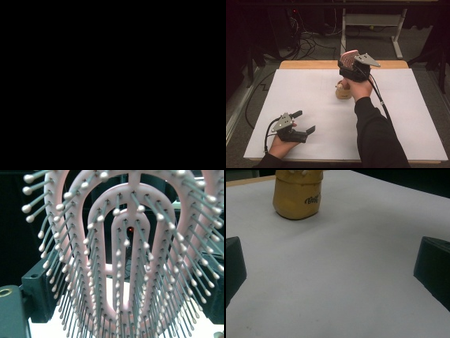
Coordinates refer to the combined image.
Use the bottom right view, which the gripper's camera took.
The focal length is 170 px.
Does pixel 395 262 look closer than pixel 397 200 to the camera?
Yes

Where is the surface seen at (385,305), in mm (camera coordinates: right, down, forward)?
(47, 52, 177)

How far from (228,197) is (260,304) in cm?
27.3

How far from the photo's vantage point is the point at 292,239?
0.785 ft

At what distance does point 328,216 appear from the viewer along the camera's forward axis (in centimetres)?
31.9

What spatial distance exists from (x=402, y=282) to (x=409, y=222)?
0.184 m

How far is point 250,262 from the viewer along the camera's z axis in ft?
0.620

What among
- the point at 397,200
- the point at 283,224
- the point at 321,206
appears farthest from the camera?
the point at 397,200

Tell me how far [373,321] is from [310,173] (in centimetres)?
21.8

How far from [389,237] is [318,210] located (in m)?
0.141

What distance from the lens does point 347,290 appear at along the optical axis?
18.3cm

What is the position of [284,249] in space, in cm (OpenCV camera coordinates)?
(-7.0, -0.6, 21.9)

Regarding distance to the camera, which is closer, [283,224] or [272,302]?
[272,302]

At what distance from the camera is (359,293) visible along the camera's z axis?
18.3cm

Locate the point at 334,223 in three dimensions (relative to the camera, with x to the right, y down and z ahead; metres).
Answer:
(-0.007, -0.054, 0.301)

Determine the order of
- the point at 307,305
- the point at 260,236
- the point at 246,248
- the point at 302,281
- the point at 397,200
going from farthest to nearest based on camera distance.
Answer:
the point at 397,200 → the point at 260,236 → the point at 246,248 → the point at 302,281 → the point at 307,305

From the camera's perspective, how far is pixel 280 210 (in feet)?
0.900

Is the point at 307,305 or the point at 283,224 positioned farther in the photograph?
the point at 283,224

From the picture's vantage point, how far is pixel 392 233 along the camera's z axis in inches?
11.99

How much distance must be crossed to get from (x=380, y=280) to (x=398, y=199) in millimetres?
324

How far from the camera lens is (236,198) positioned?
12.59 inches

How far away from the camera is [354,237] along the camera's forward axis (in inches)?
10.73

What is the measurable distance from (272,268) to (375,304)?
11.8 centimetres
